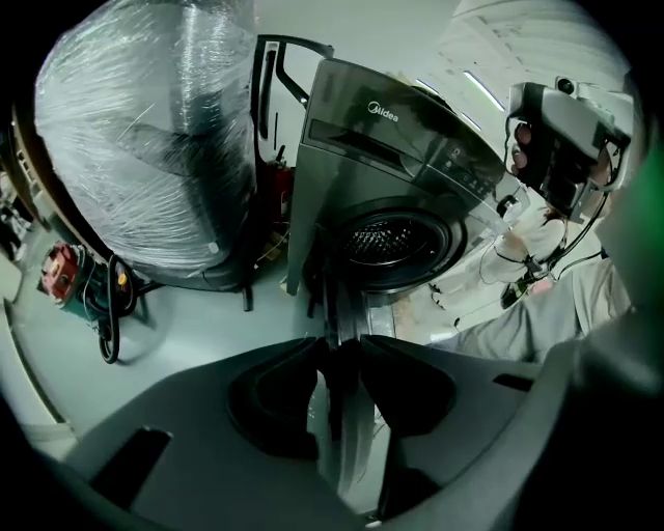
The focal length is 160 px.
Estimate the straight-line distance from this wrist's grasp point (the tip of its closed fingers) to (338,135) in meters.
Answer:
0.264

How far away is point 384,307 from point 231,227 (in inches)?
37.17

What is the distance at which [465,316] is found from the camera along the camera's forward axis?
49.39 inches

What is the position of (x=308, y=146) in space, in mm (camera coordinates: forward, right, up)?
(215, -40, 186)

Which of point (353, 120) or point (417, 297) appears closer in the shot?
point (353, 120)

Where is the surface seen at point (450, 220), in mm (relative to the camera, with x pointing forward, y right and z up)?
(318, 281, 102)

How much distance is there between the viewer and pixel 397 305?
39.43 inches

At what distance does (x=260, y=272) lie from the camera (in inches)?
32.02

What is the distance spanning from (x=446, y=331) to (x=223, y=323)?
72.72 inches

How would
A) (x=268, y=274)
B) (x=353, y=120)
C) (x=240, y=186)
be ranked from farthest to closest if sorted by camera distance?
(x=268, y=274) > (x=240, y=186) > (x=353, y=120)

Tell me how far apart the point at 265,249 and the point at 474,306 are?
184.9cm

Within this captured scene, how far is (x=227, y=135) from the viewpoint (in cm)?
32.5

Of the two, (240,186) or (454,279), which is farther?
(454,279)

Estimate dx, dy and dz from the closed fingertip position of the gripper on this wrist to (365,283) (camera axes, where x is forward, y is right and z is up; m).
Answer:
(0.555, 0.131, -0.038)

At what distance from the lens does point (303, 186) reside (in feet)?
0.911

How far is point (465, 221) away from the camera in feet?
1.010

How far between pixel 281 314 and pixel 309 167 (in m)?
0.687

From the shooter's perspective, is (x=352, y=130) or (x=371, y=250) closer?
(x=352, y=130)

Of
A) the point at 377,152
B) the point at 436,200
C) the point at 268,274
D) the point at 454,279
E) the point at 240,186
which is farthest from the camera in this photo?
the point at 454,279

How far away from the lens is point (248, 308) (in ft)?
2.278

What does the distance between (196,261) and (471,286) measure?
189.6cm

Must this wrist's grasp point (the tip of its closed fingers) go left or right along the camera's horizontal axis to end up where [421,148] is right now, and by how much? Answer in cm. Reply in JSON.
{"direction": "right", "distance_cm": 13.2}

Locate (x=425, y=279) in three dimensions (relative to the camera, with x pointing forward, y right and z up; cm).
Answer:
(57.2, 37.0, -6.8)

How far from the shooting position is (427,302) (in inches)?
54.54

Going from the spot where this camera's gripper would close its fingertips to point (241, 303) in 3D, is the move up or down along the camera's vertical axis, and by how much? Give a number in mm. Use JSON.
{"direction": "down", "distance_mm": 152}

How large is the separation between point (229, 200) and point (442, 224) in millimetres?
649

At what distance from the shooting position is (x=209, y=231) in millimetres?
413
